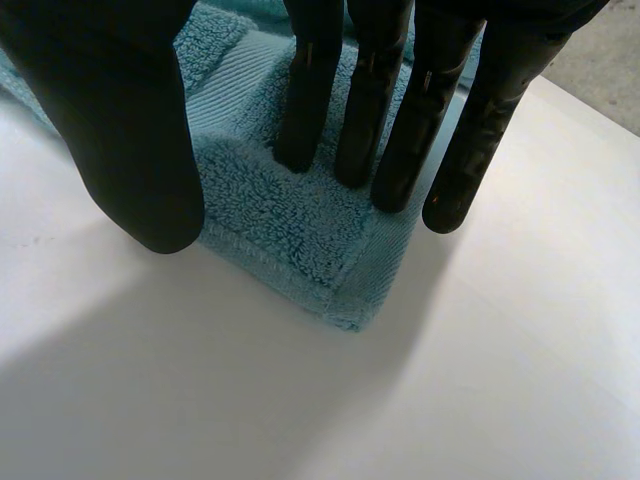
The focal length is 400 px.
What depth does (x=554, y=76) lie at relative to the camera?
0.551 metres

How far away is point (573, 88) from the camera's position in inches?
21.47
